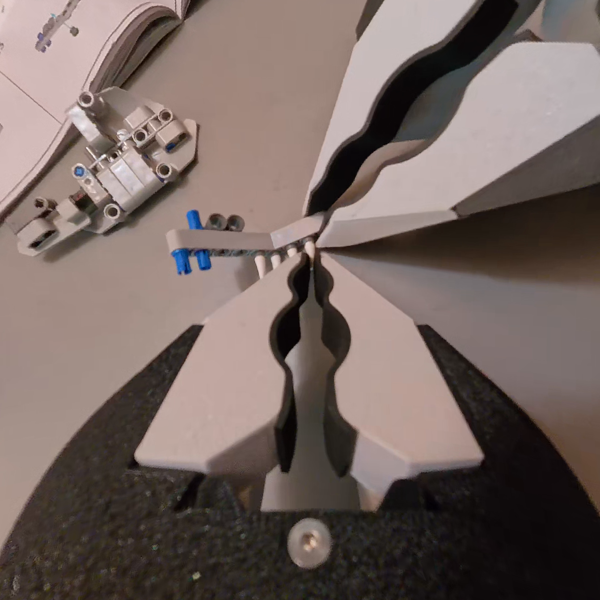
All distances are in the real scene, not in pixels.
How far is pixel column 79, row 86 to pixel column 162, row 517?
Answer: 9.0 in
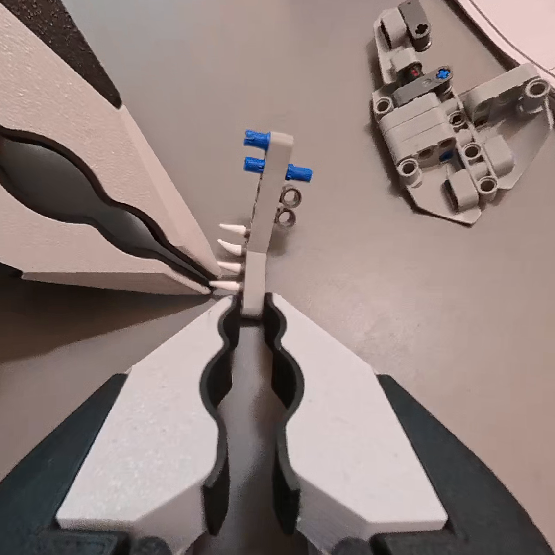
How far is pixel column 347, row 90 to pixel column 508, row 370?
Answer: 5.5 in
